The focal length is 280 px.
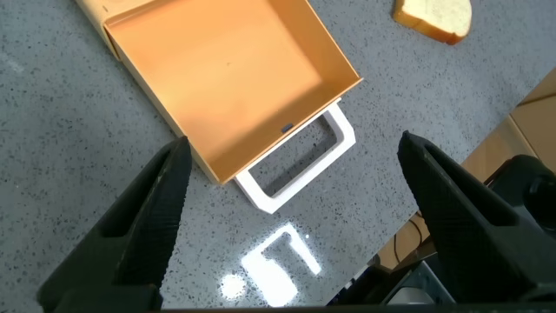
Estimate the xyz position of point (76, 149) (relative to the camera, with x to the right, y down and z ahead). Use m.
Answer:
(-0.193, -0.005, 0.273)

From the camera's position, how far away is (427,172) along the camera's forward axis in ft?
0.313

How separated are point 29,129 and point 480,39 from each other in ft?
2.124

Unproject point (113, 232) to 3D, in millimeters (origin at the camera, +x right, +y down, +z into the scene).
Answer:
(-43, 21, 75)

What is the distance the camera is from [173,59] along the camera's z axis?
306 mm

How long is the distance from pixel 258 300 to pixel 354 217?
0.493 feet

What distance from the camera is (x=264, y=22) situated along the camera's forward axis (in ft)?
1.138

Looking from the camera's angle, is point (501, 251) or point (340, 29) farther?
point (340, 29)

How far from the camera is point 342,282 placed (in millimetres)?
334

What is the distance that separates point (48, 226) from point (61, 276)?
254mm

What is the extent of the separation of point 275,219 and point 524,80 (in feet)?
1.697

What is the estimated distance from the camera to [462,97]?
0.441 metres

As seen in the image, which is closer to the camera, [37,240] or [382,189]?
[37,240]

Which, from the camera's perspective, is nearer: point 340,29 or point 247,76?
point 247,76

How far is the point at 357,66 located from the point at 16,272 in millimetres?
436

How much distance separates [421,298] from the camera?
407 millimetres

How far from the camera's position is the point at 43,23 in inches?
11.08

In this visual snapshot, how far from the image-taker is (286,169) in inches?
13.16

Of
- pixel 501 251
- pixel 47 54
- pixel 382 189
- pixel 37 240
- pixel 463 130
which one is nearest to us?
pixel 501 251

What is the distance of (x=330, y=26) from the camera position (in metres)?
0.385

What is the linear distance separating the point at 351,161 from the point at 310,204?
0.081m

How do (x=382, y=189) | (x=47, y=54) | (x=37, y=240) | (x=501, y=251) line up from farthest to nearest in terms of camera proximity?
1. (x=382, y=189)
2. (x=47, y=54)
3. (x=37, y=240)
4. (x=501, y=251)

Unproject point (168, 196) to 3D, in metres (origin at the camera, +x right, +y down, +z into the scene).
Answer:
(-0.035, 0.014, 0.094)
